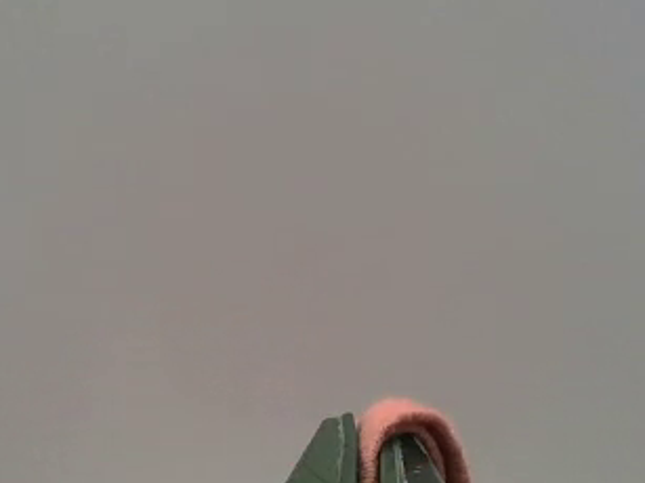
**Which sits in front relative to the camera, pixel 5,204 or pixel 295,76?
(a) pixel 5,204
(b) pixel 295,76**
(b) pixel 295,76

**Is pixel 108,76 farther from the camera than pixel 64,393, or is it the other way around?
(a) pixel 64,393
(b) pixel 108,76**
(a) pixel 64,393

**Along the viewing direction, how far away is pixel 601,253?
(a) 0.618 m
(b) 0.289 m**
(a) 0.618 m

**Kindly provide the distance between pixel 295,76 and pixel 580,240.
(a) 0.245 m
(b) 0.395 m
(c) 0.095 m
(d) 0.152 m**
(a) 0.245 m

